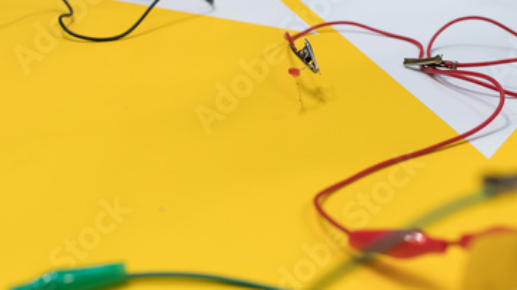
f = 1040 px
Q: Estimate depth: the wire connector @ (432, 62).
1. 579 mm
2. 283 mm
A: 1. 579 mm
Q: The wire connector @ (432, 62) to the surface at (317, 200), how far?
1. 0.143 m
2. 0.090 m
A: 1. 0.143 m
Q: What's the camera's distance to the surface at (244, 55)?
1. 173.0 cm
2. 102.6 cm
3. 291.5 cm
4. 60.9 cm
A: 4. 60.9 cm
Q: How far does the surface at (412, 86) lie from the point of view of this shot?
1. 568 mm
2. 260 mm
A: 1. 568 mm
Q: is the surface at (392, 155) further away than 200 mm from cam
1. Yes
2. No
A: 1. Yes
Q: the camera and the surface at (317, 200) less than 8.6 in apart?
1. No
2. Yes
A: 1. No
